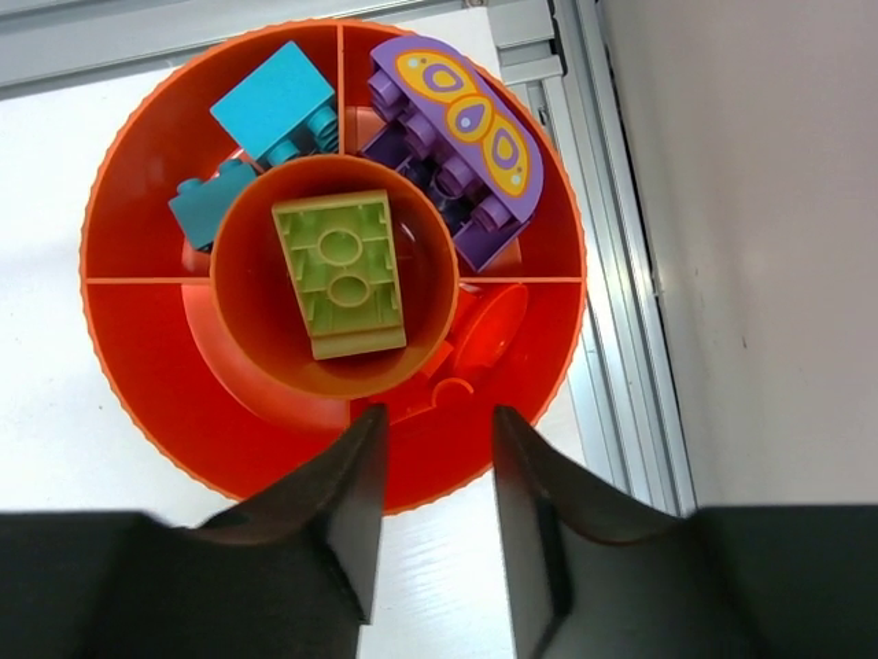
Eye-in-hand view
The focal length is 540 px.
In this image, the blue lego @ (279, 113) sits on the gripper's left.
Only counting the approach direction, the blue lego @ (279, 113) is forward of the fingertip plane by 7.1 centimetres.
